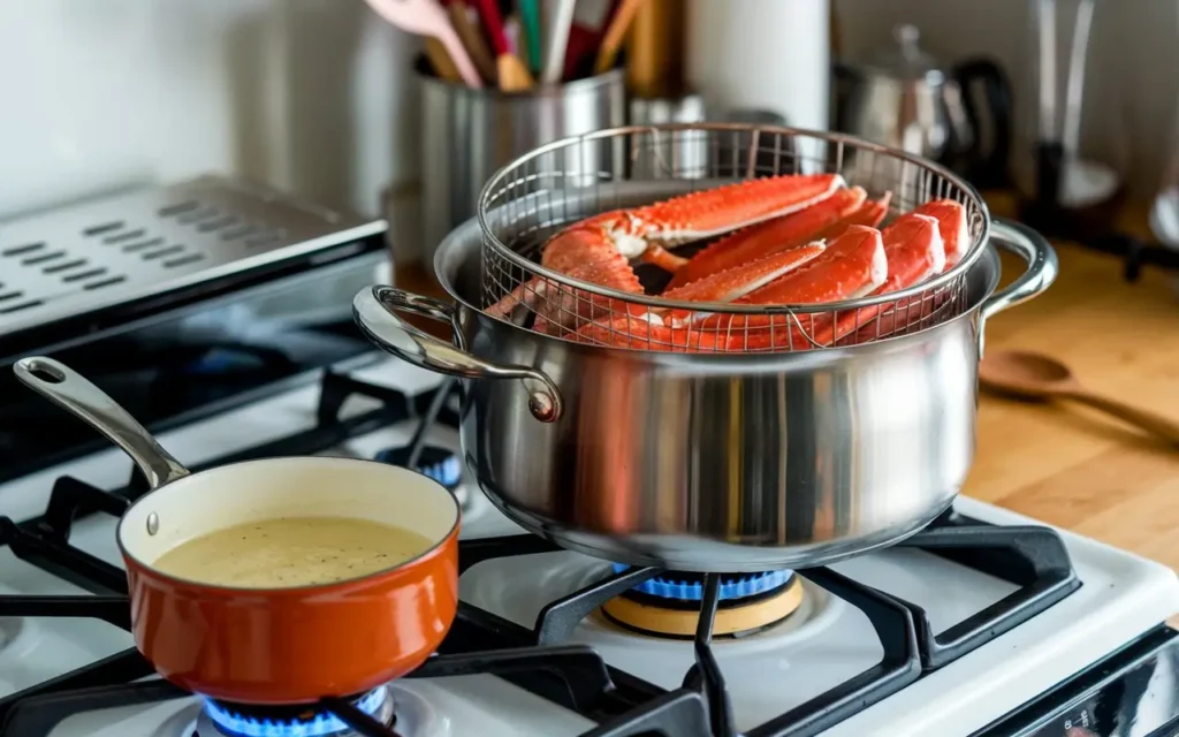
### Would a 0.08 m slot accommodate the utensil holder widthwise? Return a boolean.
False

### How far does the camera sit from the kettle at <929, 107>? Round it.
Approximately 1.8 m.

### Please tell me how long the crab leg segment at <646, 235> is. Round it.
Approximately 0.2 m.

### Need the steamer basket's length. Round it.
Approximately 0.3 m.

